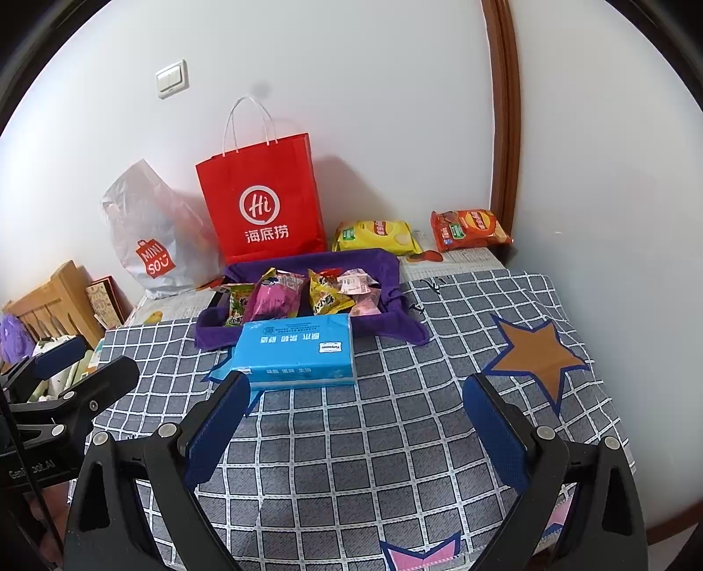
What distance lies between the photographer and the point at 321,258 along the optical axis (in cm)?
54.7

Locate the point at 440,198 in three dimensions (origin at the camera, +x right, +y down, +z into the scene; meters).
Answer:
(0.216, -0.261, 0.649)

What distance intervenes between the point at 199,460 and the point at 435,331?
1.203ft

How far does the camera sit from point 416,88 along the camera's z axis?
1.556 ft

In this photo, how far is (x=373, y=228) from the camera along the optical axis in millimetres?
595

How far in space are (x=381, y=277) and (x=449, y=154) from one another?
38.5 centimetres

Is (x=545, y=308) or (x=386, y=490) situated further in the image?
(x=545, y=308)

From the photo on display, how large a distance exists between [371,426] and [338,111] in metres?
0.61

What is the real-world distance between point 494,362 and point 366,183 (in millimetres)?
490

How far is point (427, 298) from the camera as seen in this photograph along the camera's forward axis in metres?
0.45

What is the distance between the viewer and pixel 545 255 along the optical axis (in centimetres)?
52.1

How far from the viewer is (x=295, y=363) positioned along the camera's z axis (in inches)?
12.10

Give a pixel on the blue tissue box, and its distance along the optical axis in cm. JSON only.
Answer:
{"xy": [297, 354], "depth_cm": 31.6}

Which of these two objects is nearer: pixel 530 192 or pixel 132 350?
pixel 132 350

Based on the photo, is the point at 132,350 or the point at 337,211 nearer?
the point at 132,350

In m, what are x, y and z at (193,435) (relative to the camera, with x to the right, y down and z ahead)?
(-0.051, 0.043, 0.065)

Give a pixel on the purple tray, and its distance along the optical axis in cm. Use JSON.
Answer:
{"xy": [387, 268], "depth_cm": 48.8}

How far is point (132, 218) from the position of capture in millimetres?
390

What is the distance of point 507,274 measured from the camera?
0.49 metres
